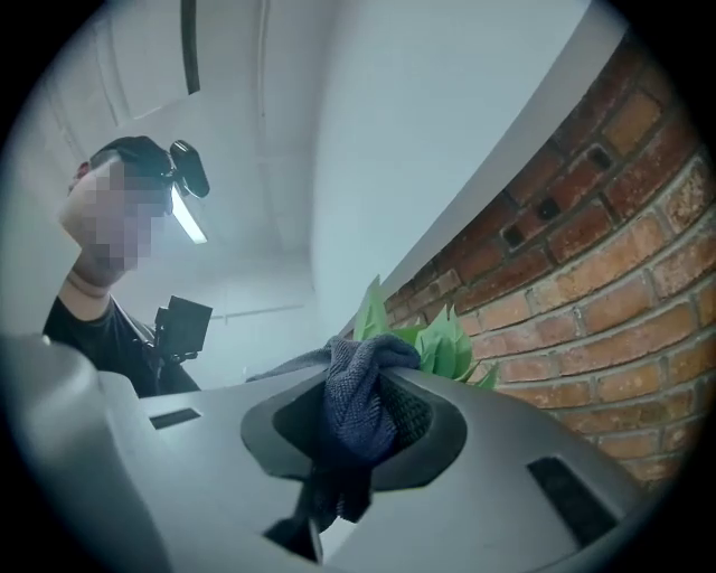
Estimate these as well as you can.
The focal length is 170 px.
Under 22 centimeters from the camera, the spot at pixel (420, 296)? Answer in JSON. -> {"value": false}
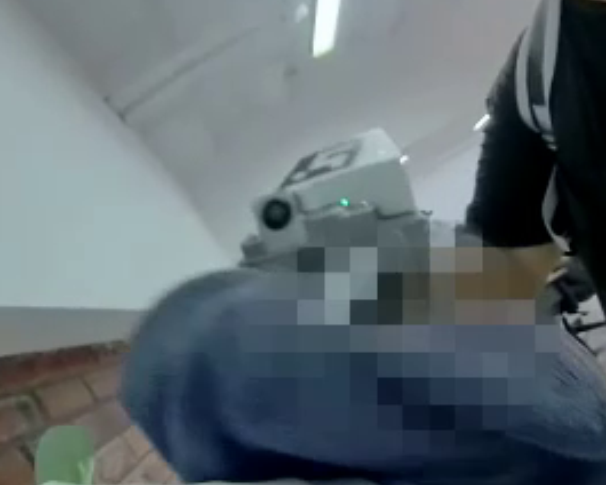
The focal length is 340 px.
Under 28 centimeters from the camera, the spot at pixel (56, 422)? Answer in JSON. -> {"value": false}
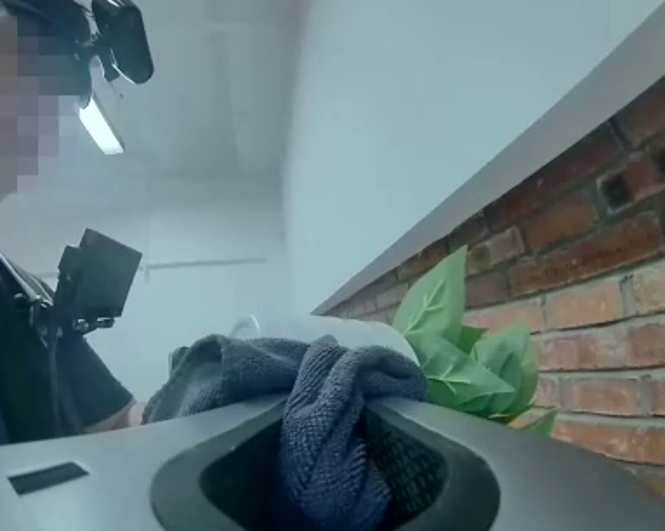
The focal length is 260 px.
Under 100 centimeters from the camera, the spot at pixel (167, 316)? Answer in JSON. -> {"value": false}
